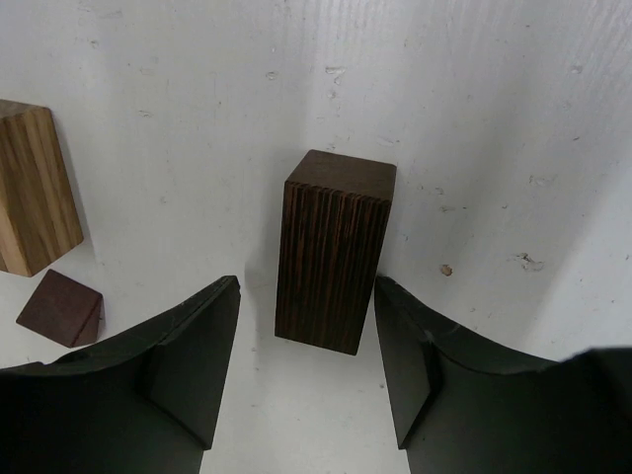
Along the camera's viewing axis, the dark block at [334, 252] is 11.2 cm out.
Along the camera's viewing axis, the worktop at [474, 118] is 11.2 cm out.
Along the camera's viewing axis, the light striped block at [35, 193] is 14.3 cm out.
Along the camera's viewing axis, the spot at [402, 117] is 11.6 cm out.
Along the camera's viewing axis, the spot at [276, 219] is 14.5 cm out.
